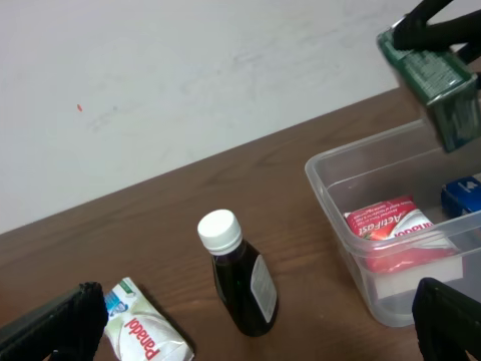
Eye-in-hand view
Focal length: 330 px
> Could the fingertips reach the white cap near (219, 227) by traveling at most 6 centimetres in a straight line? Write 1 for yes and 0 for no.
0
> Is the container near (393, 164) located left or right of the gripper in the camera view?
right
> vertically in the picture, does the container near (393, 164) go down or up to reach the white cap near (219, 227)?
down
